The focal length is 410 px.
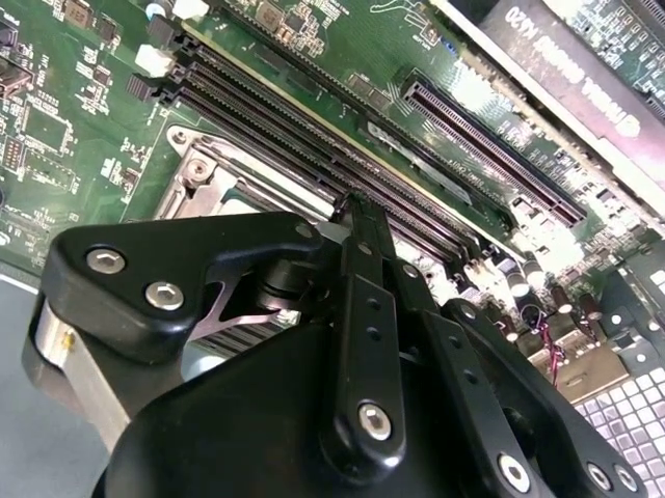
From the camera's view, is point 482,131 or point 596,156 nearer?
point 596,156

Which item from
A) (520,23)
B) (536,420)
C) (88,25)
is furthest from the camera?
(88,25)

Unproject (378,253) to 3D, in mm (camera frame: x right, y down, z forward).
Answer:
(15, 2, 126)

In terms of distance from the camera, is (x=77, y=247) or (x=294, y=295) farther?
(x=294, y=295)

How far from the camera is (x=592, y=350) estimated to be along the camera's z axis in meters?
0.20

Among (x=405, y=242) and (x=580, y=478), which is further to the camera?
(x=405, y=242)

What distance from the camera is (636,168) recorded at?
0.274 ft

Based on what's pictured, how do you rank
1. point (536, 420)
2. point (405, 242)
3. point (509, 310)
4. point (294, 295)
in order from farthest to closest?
point (509, 310) > point (405, 242) > point (294, 295) > point (536, 420)

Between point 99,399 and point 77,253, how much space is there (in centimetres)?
2.6

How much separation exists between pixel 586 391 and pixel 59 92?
258 millimetres

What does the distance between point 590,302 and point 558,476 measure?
5.61 inches

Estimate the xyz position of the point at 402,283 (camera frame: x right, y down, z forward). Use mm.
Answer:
(20, 11, 118)

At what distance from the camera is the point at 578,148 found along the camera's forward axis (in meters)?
0.08

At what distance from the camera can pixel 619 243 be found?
0.18 metres

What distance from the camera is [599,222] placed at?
175mm

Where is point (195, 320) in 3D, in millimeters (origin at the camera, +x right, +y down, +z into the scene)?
(-25, 14, 75)

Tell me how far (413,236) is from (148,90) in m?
0.12

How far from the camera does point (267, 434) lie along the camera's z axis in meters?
0.06

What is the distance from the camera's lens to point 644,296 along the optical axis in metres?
0.17

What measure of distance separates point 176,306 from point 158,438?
2.4 centimetres

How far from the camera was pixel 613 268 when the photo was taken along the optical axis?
0.19 metres

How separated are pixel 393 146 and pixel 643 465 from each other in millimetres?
160

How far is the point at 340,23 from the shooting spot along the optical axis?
0.438ft
